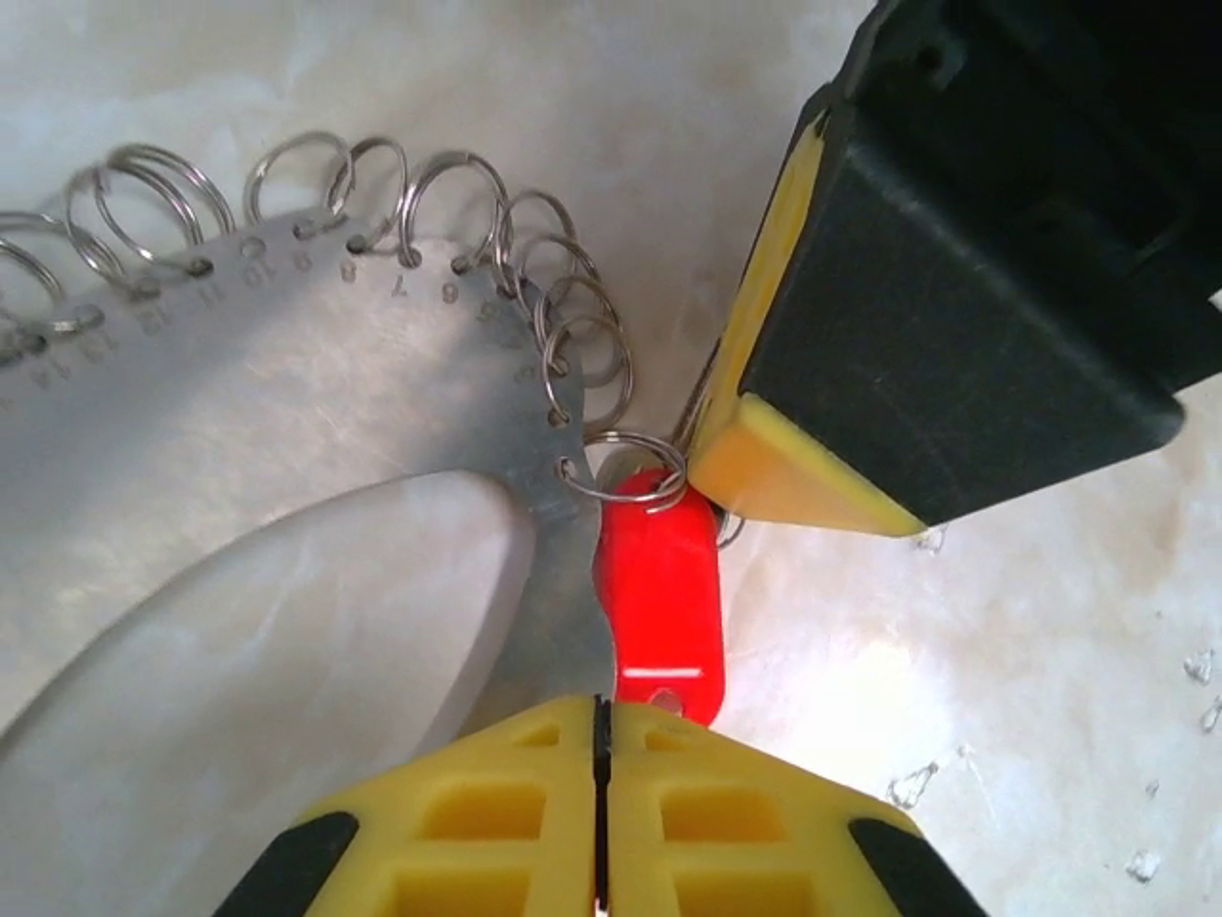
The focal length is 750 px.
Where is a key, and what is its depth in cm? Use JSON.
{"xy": [661, 572], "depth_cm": 13.7}
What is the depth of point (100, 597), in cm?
12.0
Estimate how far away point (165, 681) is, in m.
0.119
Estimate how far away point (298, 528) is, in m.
0.130
